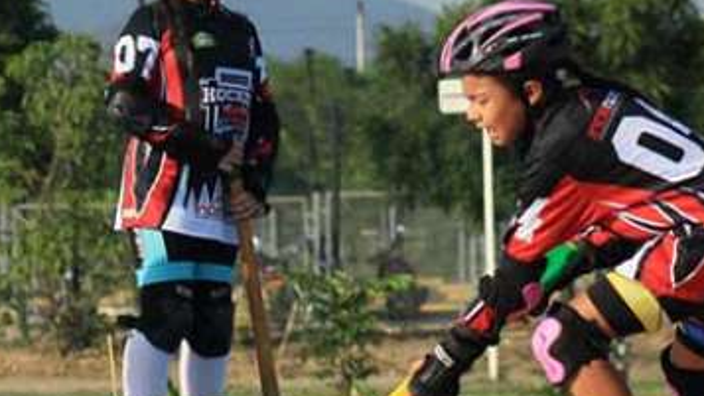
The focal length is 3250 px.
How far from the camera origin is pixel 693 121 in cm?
4139

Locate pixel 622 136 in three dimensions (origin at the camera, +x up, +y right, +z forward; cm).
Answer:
(16, 70, 841)

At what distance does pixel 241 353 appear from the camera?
31.8 m

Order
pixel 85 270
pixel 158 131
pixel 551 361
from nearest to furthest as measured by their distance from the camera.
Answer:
pixel 551 361, pixel 158 131, pixel 85 270

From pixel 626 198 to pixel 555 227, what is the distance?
21 centimetres

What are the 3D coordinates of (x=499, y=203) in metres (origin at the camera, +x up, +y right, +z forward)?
(-0.07, 1.77, 39.03)

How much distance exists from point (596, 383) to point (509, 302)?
307 mm

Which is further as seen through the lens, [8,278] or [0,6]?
[0,6]

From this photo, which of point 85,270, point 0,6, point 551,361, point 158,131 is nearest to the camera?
point 551,361

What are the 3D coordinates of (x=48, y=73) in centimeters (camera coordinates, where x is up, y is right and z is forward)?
(133, -325, 3465)

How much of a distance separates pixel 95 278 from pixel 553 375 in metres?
24.1

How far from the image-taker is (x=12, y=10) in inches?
1646

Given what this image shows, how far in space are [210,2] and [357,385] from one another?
12701 millimetres

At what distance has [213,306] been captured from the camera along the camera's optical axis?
1127 cm

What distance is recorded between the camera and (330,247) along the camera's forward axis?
1849 inches

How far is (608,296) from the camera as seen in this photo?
840 cm

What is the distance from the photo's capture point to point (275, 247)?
147ft

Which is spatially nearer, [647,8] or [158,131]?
[158,131]

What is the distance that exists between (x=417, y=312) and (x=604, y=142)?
33959 mm

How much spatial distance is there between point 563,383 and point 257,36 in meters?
3.34

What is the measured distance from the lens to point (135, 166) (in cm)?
1119

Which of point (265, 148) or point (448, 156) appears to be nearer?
point (265, 148)

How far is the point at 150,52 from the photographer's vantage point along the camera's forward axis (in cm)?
1109
